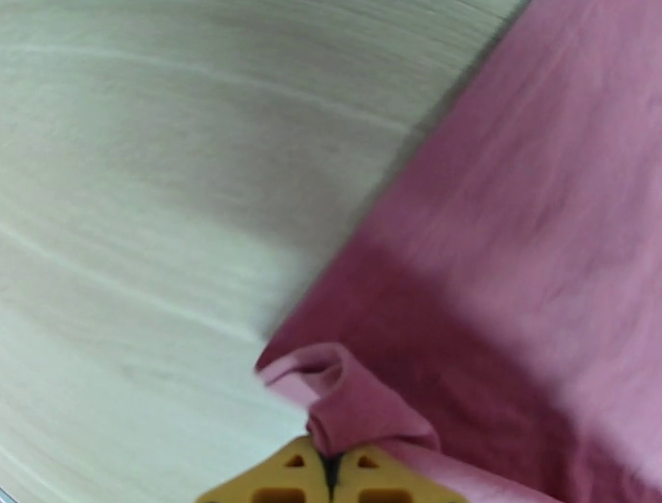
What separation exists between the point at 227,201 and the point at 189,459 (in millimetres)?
124

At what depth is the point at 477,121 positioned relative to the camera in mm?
127

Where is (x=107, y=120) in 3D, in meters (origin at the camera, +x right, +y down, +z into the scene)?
(-0.091, -0.054, 0.138)

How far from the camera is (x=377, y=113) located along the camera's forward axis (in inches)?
5.11

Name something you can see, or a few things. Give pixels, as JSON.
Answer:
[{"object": "red cloth", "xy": [362, 407]}]

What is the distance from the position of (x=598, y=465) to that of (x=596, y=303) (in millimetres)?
93

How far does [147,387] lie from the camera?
0.16m

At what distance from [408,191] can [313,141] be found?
0.119ft

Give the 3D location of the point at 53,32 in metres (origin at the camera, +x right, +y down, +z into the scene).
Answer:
(-0.133, -0.106, 0.132)

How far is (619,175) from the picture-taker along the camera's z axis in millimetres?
124

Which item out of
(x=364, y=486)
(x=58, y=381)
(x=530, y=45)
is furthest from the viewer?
(x=58, y=381)

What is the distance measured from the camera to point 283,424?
156 mm

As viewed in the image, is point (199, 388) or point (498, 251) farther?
point (199, 388)

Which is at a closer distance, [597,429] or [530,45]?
[530,45]

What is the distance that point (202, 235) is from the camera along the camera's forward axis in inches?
5.65

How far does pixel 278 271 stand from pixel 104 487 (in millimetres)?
184

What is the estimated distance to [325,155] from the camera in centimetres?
13.4

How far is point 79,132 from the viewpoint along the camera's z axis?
0.14 m
